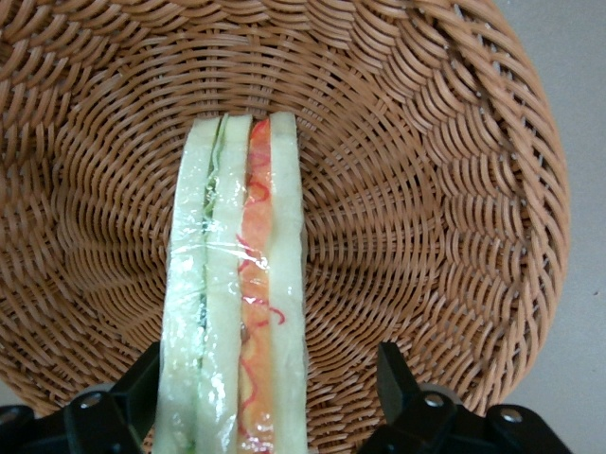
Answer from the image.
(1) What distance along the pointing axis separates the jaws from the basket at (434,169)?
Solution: That'd be 3.4 cm.
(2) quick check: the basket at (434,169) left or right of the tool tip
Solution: Right, judging by the image.
